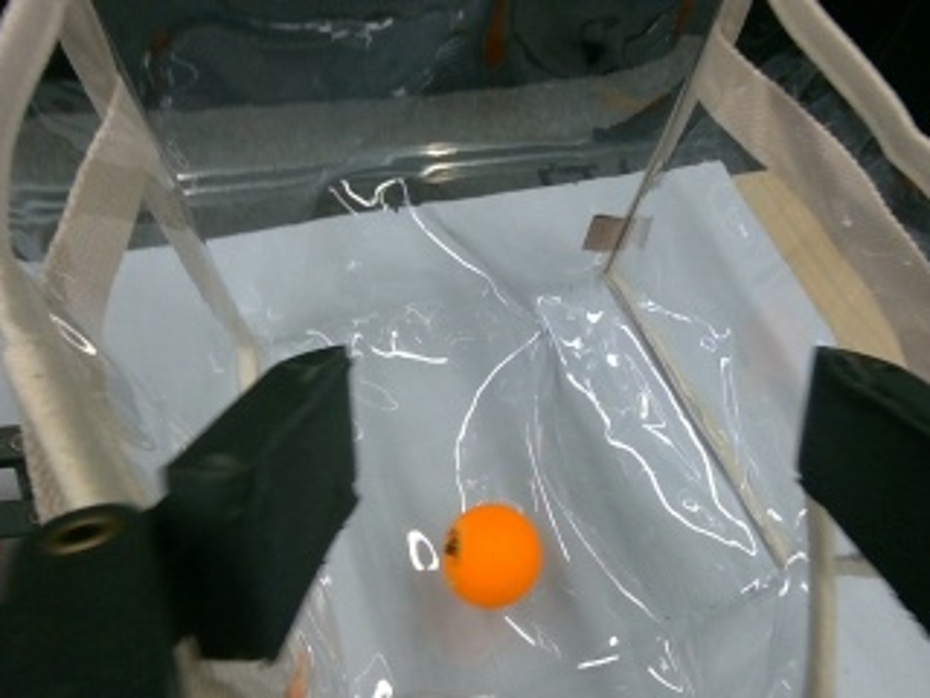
The real width of the orange ball located at (492,548) is roughly 42 millimeters.
